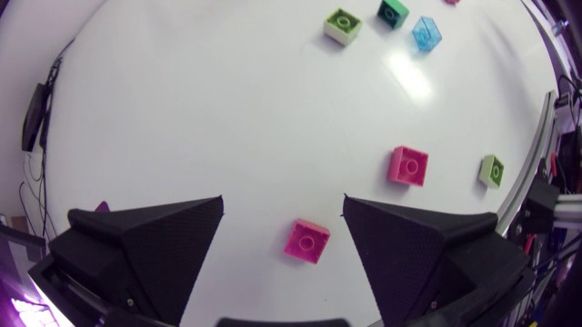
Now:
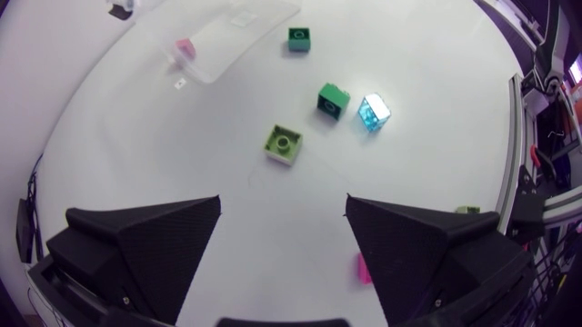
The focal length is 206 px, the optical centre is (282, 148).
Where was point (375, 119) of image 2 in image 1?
[427, 40]
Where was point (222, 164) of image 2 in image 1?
[276, 32]
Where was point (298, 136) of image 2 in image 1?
[358, 22]
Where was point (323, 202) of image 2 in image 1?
[368, 87]
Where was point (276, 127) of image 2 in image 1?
[340, 10]
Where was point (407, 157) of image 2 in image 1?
[449, 86]
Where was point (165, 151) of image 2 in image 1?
[219, 16]
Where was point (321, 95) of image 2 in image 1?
[384, 1]
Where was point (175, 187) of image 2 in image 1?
[221, 45]
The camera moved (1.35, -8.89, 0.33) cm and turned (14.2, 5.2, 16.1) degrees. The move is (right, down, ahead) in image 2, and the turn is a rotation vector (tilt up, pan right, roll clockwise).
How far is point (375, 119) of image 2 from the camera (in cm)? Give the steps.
Match in image 1: (427, 40)
Lens distortion: too large to triangulate
Depth ≈ 20.8 cm
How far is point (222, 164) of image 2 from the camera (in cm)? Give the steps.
Match in image 1: (276, 32)
Lens distortion: too large to triangulate
Depth ≈ 23.2 cm
